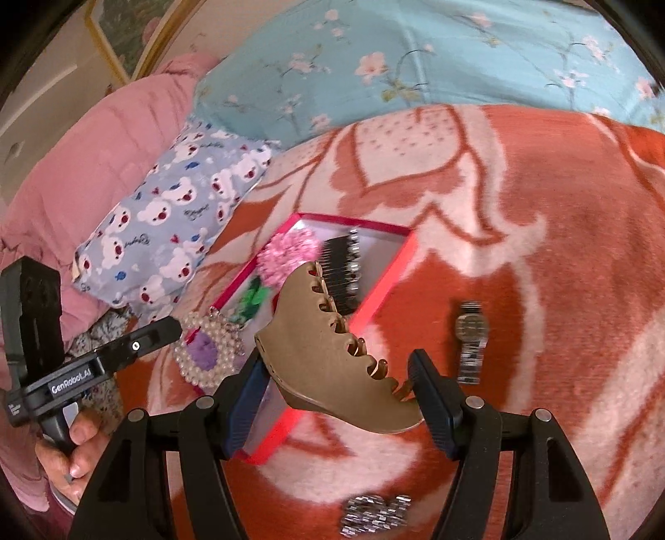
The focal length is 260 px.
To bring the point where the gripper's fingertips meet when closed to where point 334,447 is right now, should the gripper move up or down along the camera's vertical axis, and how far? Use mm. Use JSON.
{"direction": "down", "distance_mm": 98}

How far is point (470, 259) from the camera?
0.824ft

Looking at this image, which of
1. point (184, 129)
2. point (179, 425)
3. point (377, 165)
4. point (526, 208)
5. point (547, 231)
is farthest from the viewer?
point (184, 129)

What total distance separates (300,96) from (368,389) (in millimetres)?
560

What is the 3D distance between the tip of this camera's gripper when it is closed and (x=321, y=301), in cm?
3.1

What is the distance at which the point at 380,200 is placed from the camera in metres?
0.352

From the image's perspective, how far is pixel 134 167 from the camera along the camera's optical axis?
1.413ft

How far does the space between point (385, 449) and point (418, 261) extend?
0.626ft

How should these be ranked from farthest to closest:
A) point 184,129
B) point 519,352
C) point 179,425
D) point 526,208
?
point 184,129 → point 526,208 → point 519,352 → point 179,425

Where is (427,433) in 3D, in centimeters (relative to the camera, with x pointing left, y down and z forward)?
(-7.1, 11.5, 16.9)

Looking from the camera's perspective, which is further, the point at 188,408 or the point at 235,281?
the point at 235,281

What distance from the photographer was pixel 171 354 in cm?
35.4

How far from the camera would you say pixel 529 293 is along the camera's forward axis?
0.633 feet

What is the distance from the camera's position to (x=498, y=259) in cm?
23.5

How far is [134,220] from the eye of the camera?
0.387m

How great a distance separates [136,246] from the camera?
38.8cm

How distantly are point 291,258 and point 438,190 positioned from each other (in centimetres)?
21.7

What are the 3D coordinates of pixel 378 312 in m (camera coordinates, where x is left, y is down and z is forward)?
(-0.040, 0.026, 0.252)

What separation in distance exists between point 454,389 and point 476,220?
256 millimetres

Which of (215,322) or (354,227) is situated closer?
(215,322)

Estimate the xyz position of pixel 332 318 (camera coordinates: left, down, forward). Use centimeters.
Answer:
(0.3, 1.6, 12.8)

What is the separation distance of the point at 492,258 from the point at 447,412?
223 mm

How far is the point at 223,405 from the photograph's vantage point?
7.5cm

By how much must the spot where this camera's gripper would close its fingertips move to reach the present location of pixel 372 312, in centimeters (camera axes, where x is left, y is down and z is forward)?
(-3.2, -1.1, 11.4)

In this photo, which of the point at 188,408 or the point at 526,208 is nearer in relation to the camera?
the point at 188,408

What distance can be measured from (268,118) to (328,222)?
1.253 ft

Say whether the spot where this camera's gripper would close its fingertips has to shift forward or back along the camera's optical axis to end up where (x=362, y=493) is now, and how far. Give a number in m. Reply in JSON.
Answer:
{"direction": "forward", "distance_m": 0.022}
